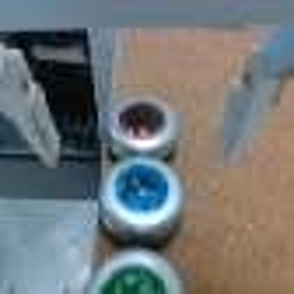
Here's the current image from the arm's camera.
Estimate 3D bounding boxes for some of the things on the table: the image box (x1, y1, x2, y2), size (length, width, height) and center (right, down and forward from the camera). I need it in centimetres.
1. silver green round tin: [102, 158, 182, 245], [6.5, 6.2, 4.4], [-0.4, 4.8, 30.3] cm
2. silver green round tin: [108, 94, 178, 158], [6.4, 6.3, 4.2], [-0.5, -1.1, 35.3] cm

